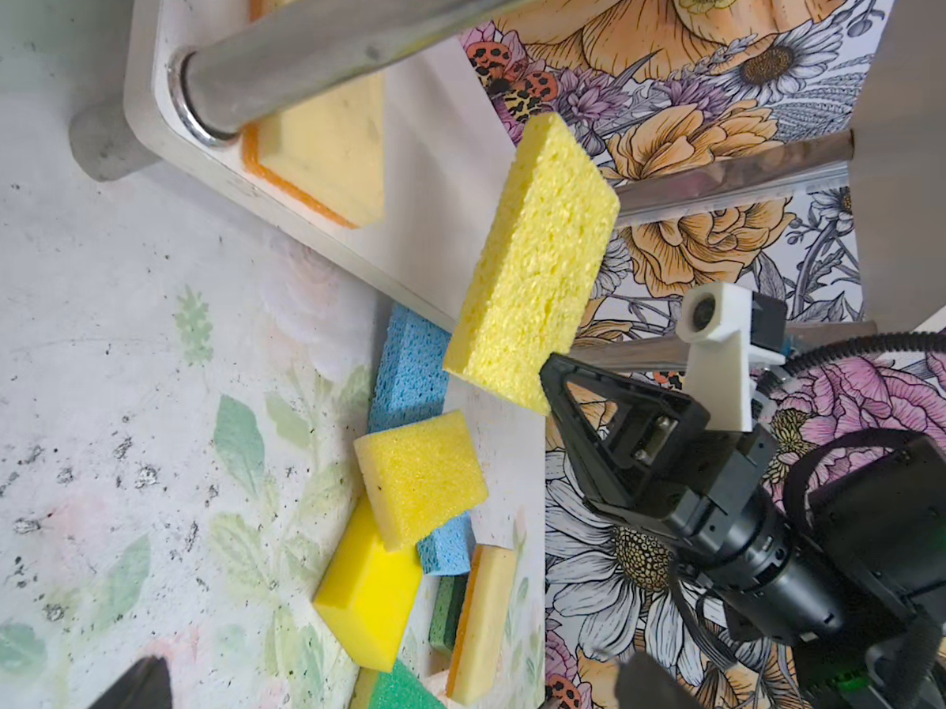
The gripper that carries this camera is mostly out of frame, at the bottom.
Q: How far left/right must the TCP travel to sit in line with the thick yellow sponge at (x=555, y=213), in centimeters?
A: 7.5 centimeters right
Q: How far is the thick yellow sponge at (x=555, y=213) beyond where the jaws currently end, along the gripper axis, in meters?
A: 0.204 meters
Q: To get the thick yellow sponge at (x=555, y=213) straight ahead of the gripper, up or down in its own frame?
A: up
